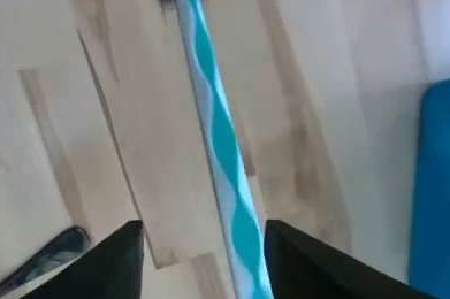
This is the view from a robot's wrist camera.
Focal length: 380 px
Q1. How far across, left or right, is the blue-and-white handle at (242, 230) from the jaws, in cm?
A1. Right: 1.2 centimeters

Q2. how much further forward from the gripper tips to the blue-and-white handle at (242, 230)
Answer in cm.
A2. Approx. 2.0 centimeters

